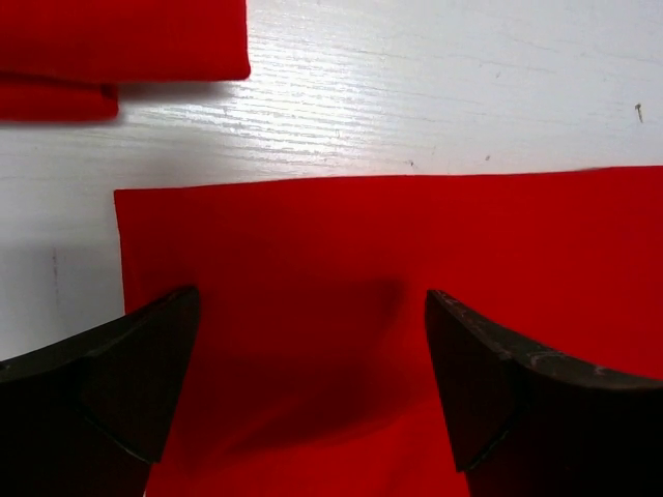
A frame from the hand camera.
d_depth(the point at (148,354), the point at (78,451)): 3.0 cm.
distance from the point at (546,192) to the point at (392,385): 11.5 cm.
larger camera distance the point at (449,125) or the point at (132,126): The point at (449,125).
Euclidean the point at (78,451)–the point at (132,126): 10.0 cm.
the point at (392,385) depth estimate: 18.0 cm.
the point at (567,122) distance to camera: 18.6 cm.
the point at (546,192) observed depth: 18.9 cm.
